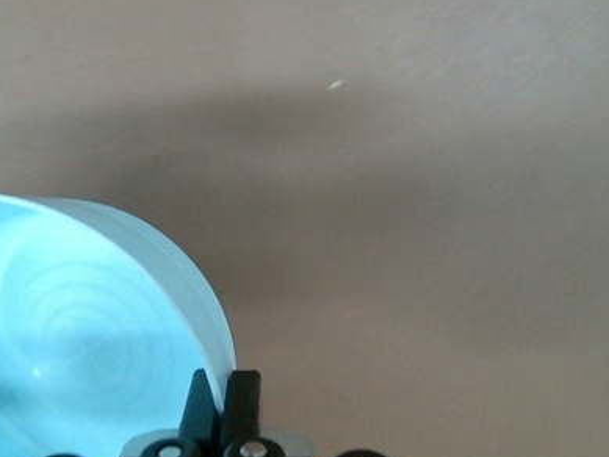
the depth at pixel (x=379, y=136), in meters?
0.331 meters

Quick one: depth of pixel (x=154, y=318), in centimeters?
18.2 centimeters

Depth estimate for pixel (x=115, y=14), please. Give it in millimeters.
332 millimeters

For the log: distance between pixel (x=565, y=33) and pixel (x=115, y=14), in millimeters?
243 millimeters

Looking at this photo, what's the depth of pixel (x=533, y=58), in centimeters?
31.3 centimeters

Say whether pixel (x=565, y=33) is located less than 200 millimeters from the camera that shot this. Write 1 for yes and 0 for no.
0

